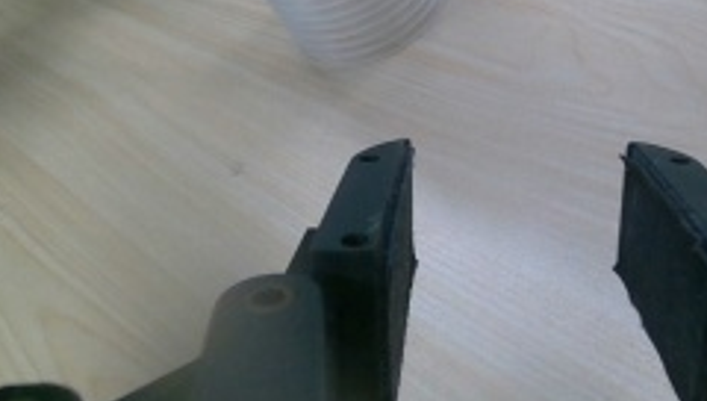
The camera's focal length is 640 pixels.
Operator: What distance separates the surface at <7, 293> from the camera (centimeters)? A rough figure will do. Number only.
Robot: 26
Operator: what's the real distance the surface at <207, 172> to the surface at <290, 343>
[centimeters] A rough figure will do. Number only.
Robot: 20
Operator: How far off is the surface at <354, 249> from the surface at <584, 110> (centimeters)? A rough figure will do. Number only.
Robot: 14
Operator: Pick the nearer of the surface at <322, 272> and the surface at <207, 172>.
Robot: surface at <322, 272>
